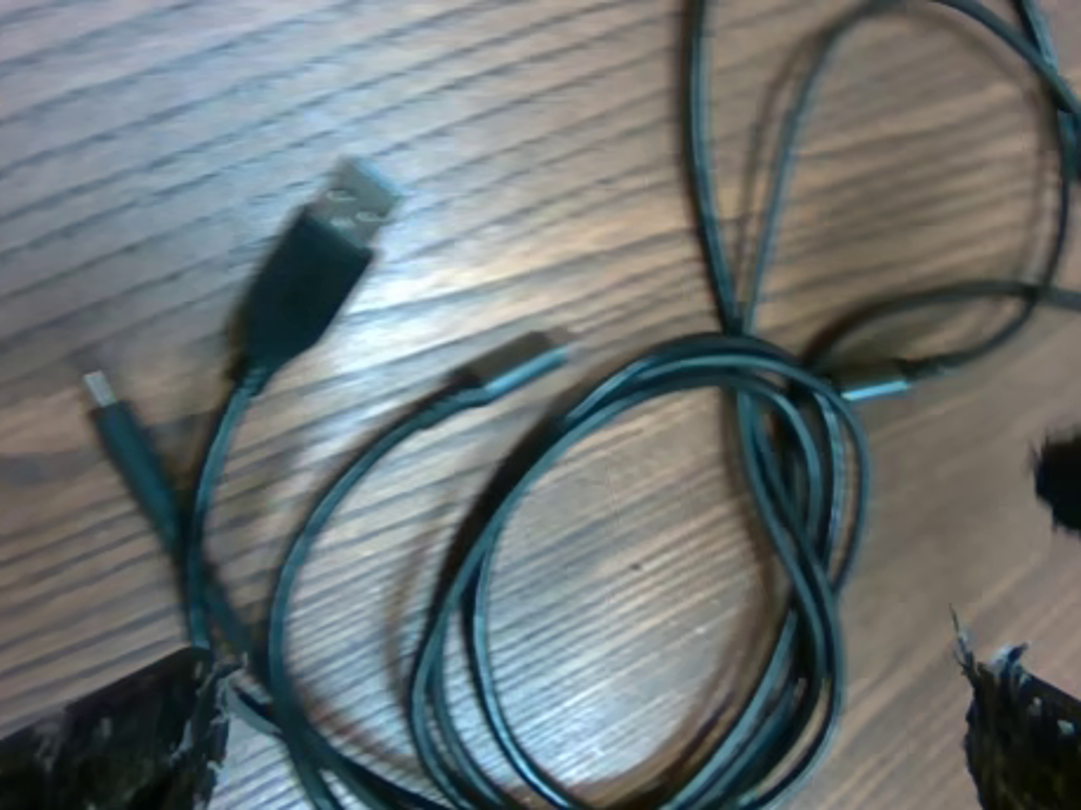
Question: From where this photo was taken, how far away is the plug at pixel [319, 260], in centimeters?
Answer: 15 cm

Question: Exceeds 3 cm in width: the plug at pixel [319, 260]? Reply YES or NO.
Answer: NO

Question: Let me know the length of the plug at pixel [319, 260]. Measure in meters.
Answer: 0.05 m

